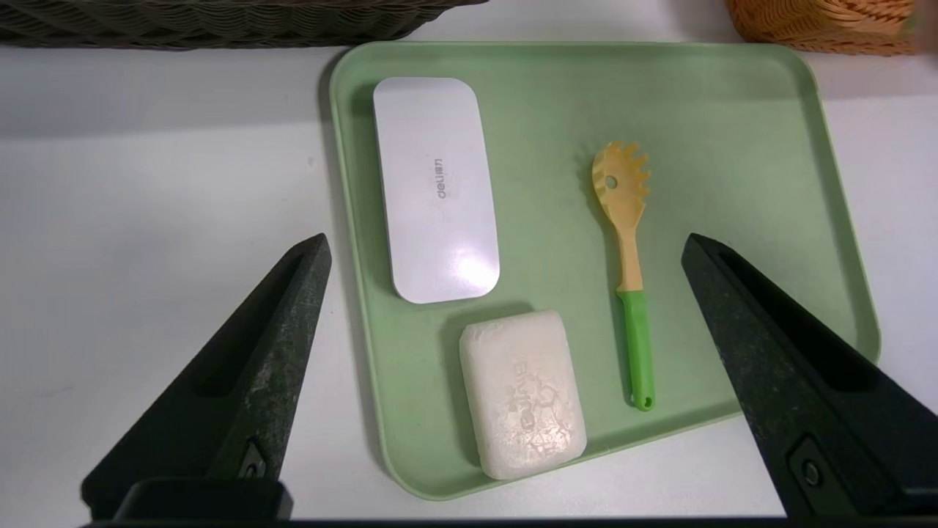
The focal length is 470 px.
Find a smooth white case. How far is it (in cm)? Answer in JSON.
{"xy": [437, 191], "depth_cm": 26.0}
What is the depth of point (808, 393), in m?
0.075
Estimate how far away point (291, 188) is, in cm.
27.4
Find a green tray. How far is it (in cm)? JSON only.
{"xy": [733, 111], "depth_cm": 36.8}
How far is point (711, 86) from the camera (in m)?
0.366
